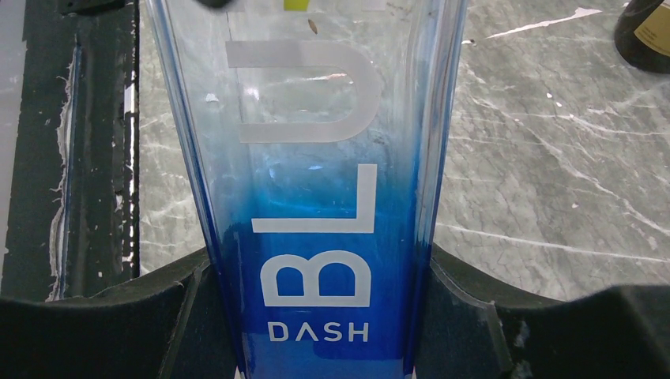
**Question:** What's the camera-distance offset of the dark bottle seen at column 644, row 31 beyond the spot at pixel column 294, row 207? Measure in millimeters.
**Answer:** 175 mm

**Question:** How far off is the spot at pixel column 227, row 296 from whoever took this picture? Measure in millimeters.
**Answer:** 100 mm

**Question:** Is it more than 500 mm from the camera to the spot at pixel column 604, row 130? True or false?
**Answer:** False

